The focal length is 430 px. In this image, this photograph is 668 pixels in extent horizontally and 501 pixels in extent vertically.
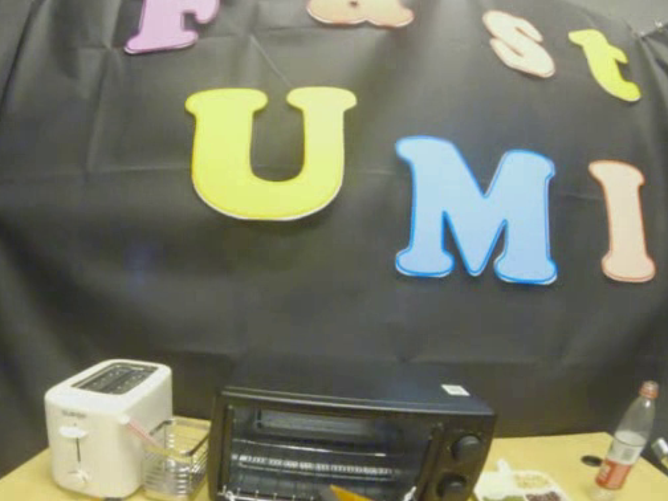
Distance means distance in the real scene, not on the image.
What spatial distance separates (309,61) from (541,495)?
1035mm

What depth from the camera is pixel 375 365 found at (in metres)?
0.67

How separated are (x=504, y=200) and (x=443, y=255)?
7.98 inches

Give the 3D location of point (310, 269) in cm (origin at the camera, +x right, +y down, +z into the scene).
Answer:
(-4.4, 4.2, 81.8)

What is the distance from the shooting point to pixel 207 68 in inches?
33.51

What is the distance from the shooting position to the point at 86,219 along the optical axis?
2.545 feet

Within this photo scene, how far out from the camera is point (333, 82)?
86.8cm

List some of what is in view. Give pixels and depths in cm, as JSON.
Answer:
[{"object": "open oven", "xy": [345, 435], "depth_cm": 63.1}]

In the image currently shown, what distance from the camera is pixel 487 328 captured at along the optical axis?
83.2cm

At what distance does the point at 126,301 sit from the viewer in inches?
30.45

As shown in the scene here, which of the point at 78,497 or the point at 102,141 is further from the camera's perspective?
the point at 102,141

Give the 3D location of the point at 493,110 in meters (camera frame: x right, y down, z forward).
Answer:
(0.389, -0.368, 0.889)

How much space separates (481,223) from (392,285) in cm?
24.6

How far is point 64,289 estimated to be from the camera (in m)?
0.76

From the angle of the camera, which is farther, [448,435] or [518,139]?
[518,139]

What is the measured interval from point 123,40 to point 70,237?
0.59m

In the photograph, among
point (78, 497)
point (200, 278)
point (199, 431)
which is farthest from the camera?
point (200, 278)

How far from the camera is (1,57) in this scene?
721 millimetres
